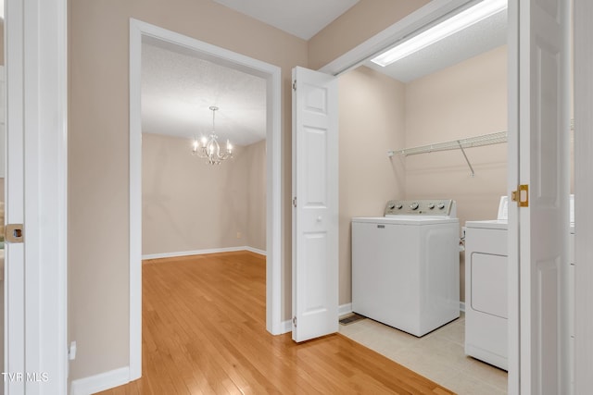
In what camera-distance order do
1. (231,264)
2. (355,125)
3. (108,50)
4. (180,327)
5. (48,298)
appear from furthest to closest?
(231,264) > (355,125) > (180,327) > (108,50) > (48,298)

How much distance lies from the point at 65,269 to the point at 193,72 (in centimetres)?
264

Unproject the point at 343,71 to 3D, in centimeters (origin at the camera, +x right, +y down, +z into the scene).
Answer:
(39, -104, 227)

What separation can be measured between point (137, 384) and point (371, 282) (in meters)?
1.92

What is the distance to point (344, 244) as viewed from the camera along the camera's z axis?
276cm

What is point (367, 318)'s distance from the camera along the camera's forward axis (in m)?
2.62

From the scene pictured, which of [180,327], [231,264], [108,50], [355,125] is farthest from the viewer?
[231,264]

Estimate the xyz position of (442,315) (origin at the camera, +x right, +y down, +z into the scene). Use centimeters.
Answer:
(128, 104, 241)

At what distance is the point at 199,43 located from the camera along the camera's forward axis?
193cm

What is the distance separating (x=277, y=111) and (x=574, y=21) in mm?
1729

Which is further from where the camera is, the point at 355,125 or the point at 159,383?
the point at 355,125

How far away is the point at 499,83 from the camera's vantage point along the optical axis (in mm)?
2568

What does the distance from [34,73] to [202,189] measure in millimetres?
5442

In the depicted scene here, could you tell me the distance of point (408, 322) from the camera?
2.27m

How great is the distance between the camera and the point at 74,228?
59.8 inches

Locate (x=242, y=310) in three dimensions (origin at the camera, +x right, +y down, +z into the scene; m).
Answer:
(-0.54, 1.14, 2.77)

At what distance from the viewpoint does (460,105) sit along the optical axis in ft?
9.39

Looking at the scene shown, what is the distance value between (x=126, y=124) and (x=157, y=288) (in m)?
2.55

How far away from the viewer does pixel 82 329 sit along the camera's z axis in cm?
152

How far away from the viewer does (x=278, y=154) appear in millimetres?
2271

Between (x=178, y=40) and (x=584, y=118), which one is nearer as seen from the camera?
(x=584, y=118)

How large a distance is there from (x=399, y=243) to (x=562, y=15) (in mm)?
1671

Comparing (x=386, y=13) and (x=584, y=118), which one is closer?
(x=584, y=118)
